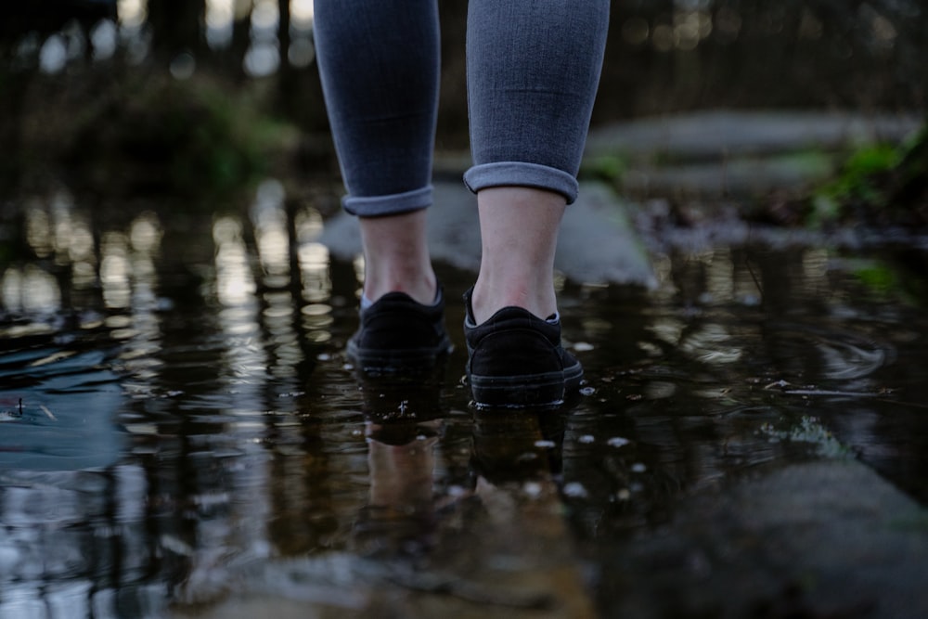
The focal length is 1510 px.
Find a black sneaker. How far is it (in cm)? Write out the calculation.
Location: (518, 360)
Opposite edges: (464, 329), (574, 390)
Size in the image = √((574 - 464)² + (390 - 329)²) = 126 px
Real size ≈ 10.4 cm
Depth = focal length × real size / size in the image = 1510 × 10.4 / 126 = 124.6 cm
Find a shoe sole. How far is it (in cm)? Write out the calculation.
Location: (524, 389)
Opposite edges: (472, 393), (579, 384)
Size in the image = √((579 - 472)² + (393 - 384)²) = 107 px
Real size ≈ 8.8 cm
Depth = focal length × real size / size in the image = 1510 × 8.8 / 107 = 124.2 cm
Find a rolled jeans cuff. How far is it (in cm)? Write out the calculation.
Location: (522, 177)
Opposite edges: (464, 173), (578, 185)
Size in the image = √((578 - 464)² + (185 - 173)²) = 115 px
Real size ≈ 9.4 cm
Depth = focal length × real size / size in the image = 1510 × 9.4 / 115 = 123.4 cm
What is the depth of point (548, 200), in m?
1.240
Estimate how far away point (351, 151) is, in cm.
143.9
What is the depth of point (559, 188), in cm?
123.8
